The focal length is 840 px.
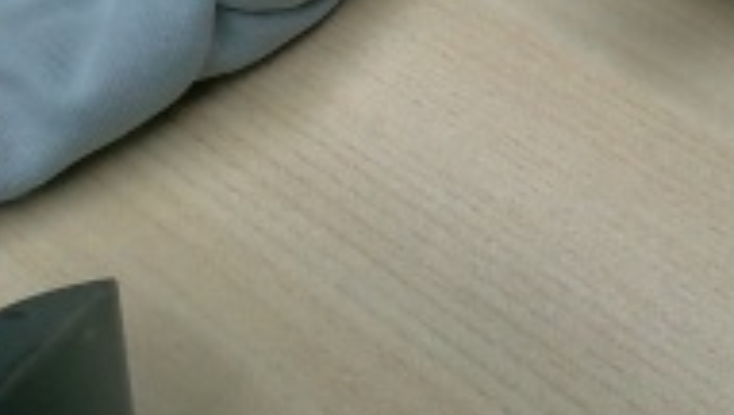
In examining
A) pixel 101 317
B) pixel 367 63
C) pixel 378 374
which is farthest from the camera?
pixel 367 63

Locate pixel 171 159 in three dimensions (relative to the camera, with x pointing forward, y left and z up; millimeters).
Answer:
(120, 27, 6)

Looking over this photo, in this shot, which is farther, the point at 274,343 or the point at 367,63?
the point at 367,63

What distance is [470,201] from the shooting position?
0.370ft

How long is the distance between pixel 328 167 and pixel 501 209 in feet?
0.08

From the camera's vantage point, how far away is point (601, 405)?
97 mm

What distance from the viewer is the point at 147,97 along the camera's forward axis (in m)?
0.12

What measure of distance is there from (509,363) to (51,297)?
52mm

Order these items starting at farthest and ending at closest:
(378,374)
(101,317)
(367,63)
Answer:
(367,63) > (378,374) > (101,317)

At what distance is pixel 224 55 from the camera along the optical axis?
0.12 meters

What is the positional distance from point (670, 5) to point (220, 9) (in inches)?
2.66

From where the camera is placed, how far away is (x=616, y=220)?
109mm

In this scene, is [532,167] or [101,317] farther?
[532,167]

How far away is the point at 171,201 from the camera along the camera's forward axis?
11.6 centimetres

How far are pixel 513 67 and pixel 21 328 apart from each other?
0.08 metres

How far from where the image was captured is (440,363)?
0.10 m

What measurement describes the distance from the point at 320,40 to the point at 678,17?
0.180 ft

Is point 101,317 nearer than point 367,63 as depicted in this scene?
Yes

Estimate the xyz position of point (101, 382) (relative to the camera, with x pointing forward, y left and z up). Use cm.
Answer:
(7.8, 2.4, -1.6)

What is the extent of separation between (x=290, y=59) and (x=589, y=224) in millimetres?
51

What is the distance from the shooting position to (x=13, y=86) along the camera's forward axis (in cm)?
11.4

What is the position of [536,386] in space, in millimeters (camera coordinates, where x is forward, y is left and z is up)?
(99, -21, -22)

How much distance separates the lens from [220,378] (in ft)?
0.34
